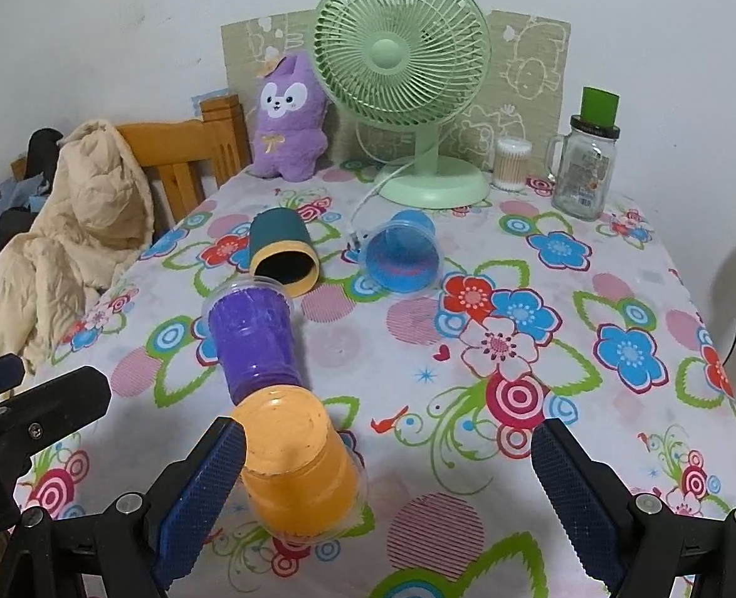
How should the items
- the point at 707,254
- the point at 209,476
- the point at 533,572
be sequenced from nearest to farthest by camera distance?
the point at 209,476 < the point at 533,572 < the point at 707,254

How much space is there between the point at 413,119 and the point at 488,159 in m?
0.237

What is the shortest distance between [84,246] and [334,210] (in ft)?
1.811

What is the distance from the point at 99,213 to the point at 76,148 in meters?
0.168

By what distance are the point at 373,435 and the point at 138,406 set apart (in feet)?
0.666

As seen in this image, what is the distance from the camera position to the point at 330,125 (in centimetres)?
64.7

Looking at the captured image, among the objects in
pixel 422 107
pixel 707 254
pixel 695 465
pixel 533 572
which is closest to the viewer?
pixel 533 572

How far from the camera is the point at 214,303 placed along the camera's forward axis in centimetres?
27.7

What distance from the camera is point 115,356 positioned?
32.7 centimetres

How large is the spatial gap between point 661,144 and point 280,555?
2.509ft

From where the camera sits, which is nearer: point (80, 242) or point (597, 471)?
point (597, 471)

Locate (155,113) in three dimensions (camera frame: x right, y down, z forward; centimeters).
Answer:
(-47.1, -41.2, 68.9)

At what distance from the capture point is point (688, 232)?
1.827 feet

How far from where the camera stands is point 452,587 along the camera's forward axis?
0.172m

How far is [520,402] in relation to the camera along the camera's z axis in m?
0.269

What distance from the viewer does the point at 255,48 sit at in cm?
57.4

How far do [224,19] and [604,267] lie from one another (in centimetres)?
74.5

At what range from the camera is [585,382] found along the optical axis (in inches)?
10.86

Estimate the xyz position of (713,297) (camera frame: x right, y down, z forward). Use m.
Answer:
(0.774, -0.016, 0.609)

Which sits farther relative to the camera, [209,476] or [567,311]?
[567,311]

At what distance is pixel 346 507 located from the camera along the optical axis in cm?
19.9

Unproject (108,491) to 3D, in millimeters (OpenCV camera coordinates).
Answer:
(-201, 142, 218)
